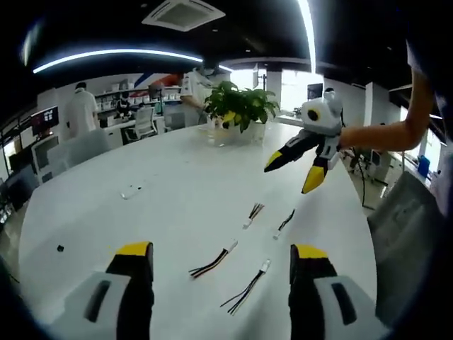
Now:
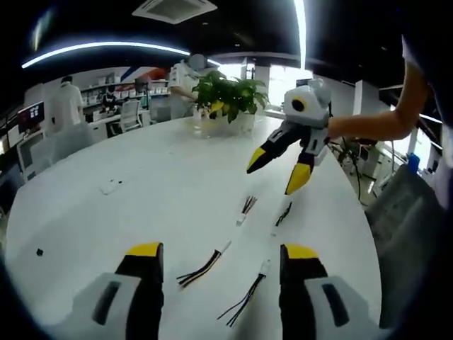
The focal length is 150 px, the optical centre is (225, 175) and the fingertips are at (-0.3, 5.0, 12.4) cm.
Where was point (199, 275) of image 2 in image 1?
[209, 269]
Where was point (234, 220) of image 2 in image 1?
[241, 224]
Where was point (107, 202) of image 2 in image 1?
[124, 207]
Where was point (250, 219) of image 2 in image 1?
[256, 223]
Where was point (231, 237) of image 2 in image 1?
[237, 238]
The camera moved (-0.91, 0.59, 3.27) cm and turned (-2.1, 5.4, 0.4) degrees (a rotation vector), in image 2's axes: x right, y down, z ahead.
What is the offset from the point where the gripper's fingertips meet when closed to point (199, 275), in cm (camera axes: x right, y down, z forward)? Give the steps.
Match in image 1: (209, 269)
Lens distortion: too large to triangulate
Estimated depth ≈ 14.7 cm
Right of the camera ≈ -3.0 cm
Down from the camera ≈ 11.9 cm
From the fingertips = (right, down, depth) - fingertips = (-3.0, 11.9, 14.7) - (-0.3, 5.0, 12.4) = (-2.7, 6.9, 2.3) cm
If I closed now, would that point be between the fingertips? no
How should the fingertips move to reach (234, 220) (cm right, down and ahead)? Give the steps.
Match in image 1: (241, 224)
Lens distortion: small
Without the rotation = (241, 224) rotated by (2.1, -5.4, -0.4) degrees = (227, 218)
Shift in x = 227 - 234 = -7 px, too small to triangulate
Estimated depth ≈ 23.5 cm
Right of the camera ≈ 1.5 cm
Down from the camera ≈ 7.4 cm
From the fingertips = (right, down, depth) - fingertips = (1.5, 7.4, 23.5) - (-0.3, 5.0, 12.4) = (1.8, 2.4, 11.1) cm
If I closed now, would that point be between the fingertips? no
